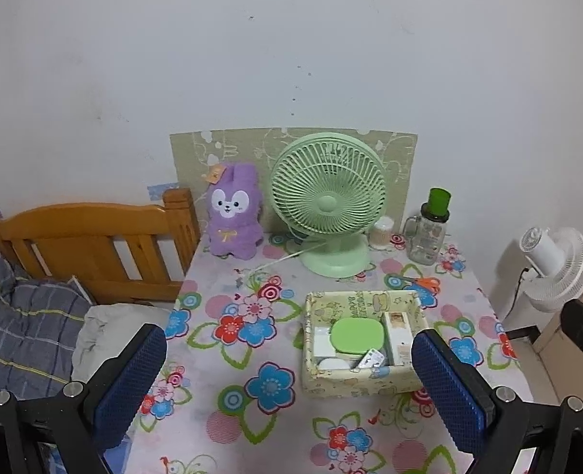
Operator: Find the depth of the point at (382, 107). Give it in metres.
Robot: 0.604
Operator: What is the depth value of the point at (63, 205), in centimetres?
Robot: 70.2
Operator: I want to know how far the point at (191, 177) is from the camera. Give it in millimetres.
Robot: 704
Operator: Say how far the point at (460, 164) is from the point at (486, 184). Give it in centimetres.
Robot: 12.0
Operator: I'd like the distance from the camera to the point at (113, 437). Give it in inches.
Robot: 2.3
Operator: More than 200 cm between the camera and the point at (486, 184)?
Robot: nope
